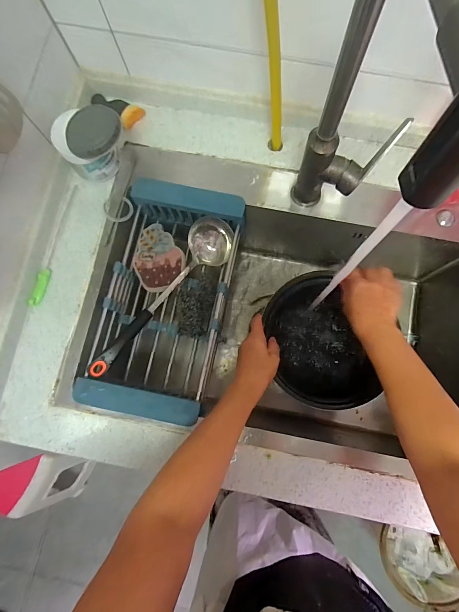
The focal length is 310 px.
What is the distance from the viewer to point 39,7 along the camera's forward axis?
45.5 cm

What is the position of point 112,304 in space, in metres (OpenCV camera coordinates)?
(-0.195, -0.001, 0.528)

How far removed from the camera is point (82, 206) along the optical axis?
53.7 cm

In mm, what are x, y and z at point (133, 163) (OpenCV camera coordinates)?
(-163, -243, 548)

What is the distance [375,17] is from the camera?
0.830 ft

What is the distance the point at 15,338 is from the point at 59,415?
13.5 cm

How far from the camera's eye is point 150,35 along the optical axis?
18.60 inches

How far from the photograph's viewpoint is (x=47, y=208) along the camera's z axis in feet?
1.69

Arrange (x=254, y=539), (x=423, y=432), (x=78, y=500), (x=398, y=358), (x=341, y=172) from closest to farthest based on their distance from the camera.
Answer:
(x=423, y=432) < (x=398, y=358) < (x=341, y=172) < (x=254, y=539) < (x=78, y=500)

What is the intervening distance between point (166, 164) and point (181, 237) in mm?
129

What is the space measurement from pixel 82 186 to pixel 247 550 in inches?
27.99

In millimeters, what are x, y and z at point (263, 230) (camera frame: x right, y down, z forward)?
(77, -165, 674)

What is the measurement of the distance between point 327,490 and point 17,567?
132.7 cm

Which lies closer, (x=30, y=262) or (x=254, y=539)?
(x=30, y=262)

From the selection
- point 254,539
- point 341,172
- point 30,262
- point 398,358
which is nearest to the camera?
point 398,358

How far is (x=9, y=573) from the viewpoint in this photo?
1.11 meters

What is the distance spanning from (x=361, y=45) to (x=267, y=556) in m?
0.73

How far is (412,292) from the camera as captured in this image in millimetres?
656

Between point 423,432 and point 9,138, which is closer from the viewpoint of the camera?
point 423,432

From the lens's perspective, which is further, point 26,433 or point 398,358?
point 26,433

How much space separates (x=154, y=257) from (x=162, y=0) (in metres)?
0.35

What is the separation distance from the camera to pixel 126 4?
1.437 feet

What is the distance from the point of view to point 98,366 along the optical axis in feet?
1.58
